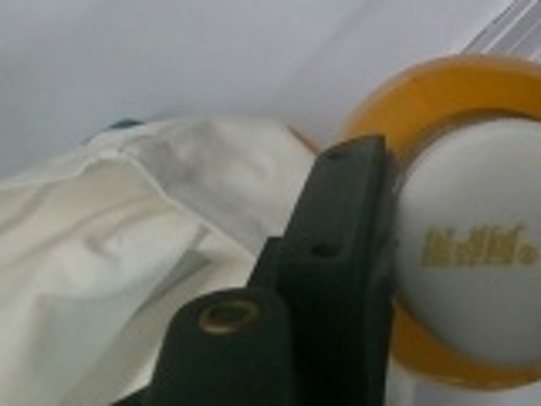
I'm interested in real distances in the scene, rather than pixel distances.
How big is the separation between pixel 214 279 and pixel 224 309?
11.11 inches

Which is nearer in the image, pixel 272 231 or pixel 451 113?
pixel 451 113

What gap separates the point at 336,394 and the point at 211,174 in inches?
7.37

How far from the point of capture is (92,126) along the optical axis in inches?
14.33

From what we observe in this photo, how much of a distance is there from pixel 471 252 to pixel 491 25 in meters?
0.271

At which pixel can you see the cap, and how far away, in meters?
(508, 252), 0.088 meters

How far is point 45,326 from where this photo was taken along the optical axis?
0.284m

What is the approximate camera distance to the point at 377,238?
3.25 inches

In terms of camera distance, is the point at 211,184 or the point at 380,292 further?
the point at 211,184

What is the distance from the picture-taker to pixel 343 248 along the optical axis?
7.7 centimetres

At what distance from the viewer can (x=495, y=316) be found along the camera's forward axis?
8.9 centimetres

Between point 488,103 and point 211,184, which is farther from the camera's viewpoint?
point 211,184

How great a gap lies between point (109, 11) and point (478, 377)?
0.300 meters

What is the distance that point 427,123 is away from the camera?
0.116m

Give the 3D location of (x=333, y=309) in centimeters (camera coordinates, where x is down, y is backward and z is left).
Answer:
(1.1, -7.5, -0.7)

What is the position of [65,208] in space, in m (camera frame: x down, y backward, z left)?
(0.001, -0.317, 0.079)

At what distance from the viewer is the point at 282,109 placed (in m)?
0.349

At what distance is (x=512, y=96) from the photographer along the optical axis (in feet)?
0.377
